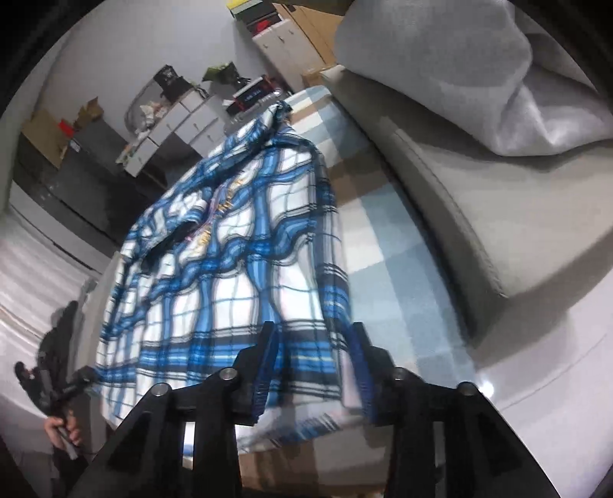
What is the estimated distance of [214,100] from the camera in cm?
138.9

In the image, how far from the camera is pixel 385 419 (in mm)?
64

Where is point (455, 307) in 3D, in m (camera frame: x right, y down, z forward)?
(0.084, 0.026, 0.119)

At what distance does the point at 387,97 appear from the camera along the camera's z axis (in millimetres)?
157

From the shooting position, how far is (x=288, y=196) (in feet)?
0.776

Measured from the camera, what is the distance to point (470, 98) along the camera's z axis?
67 millimetres

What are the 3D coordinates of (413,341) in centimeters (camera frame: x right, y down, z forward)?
(5.9, 4.4, 12.2)

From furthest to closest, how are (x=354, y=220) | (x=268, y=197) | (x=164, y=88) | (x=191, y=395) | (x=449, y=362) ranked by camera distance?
1. (x=164, y=88)
2. (x=268, y=197)
3. (x=354, y=220)
4. (x=449, y=362)
5. (x=191, y=395)

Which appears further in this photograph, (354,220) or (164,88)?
(164,88)

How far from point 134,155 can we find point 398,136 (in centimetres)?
211.6

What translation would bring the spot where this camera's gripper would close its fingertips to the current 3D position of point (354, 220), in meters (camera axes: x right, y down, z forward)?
(0.034, -0.073, 0.059)

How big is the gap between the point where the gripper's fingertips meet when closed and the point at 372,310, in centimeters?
4.0

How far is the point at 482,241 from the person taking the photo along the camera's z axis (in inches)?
3.05

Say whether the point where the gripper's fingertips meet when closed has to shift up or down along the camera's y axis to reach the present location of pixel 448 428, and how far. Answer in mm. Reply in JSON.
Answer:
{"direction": "down", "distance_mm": 22}

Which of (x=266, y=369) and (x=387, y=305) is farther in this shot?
(x=387, y=305)

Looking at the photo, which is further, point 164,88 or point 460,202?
point 164,88

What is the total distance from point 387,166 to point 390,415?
0.199m

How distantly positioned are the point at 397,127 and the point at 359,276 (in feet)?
0.356

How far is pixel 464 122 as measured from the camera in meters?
0.083

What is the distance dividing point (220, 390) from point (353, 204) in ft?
0.571

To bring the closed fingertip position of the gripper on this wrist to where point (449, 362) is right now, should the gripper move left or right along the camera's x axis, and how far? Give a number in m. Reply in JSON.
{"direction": "right", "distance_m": 0.075}

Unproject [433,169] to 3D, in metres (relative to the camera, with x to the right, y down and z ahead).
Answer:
(0.063, -0.049, 0.104)

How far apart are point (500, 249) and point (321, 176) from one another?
0.187 meters

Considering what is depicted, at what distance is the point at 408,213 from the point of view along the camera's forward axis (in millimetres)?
164

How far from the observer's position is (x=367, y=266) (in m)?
0.162

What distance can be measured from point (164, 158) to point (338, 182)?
7.176ft

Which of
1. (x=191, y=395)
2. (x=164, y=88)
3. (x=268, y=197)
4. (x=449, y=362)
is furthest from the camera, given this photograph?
(x=164, y=88)
